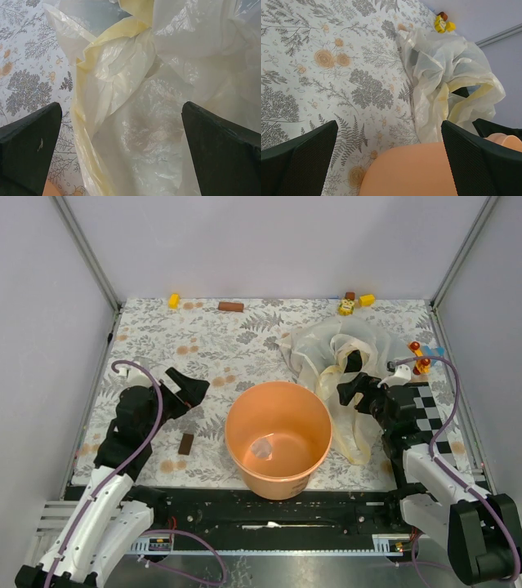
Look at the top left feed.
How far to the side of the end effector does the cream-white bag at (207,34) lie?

From here, 4.9 cm right.

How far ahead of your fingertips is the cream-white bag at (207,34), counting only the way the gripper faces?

The cream-white bag at (207,34): 1.6 cm.

